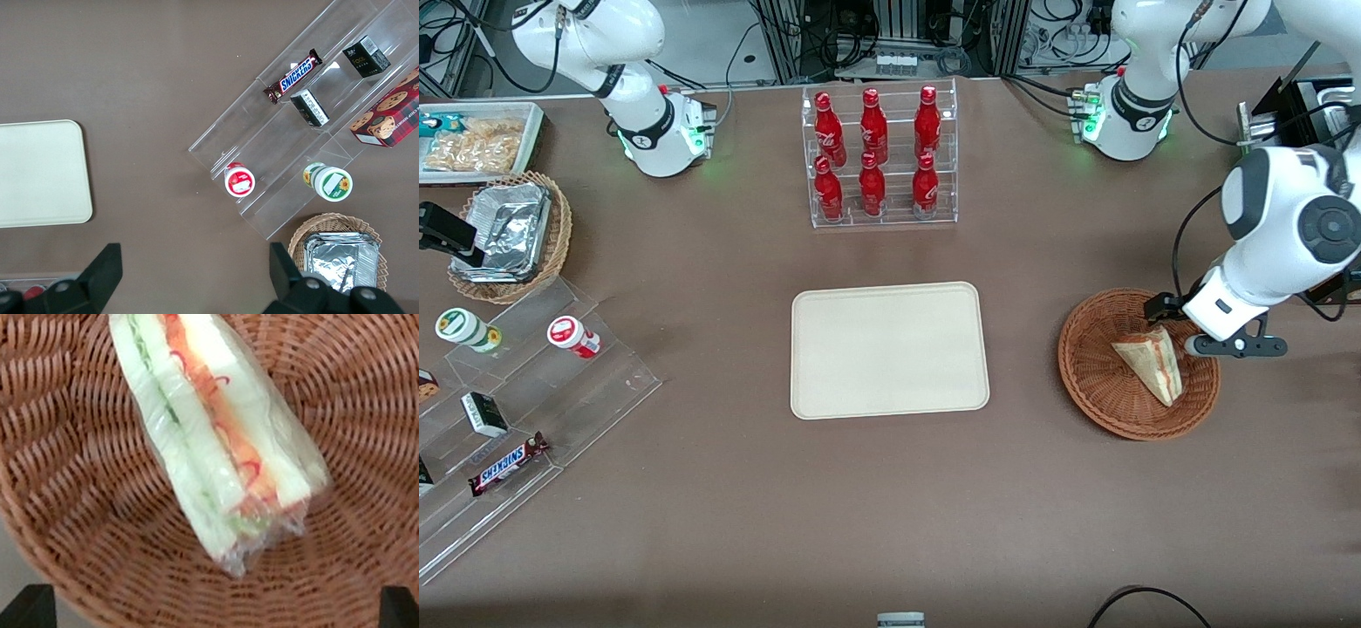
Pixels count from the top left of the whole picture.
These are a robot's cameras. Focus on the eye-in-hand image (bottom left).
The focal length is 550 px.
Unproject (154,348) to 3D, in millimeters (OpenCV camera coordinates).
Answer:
(-24, -55, 247)

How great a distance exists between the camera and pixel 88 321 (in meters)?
0.302

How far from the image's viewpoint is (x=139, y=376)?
0.251 m

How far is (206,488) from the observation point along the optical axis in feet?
0.700

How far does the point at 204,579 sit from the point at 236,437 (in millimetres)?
151

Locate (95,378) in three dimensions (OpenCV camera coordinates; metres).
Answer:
(-0.063, -0.052, 0.311)

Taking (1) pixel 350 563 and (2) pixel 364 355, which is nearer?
(2) pixel 364 355

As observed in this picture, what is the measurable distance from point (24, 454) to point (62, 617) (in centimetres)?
12.9

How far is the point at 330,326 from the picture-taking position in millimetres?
288

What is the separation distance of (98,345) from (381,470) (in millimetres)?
175

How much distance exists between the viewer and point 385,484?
31.4cm

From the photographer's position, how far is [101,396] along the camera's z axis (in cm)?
31.2

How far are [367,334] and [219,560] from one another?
15.6 cm

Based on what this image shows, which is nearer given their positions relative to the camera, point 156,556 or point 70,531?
point 70,531

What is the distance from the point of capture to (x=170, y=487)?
32.2 centimetres

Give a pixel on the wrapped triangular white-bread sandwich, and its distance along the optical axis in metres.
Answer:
[214,422], 0.220 metres

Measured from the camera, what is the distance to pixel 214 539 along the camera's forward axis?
207mm
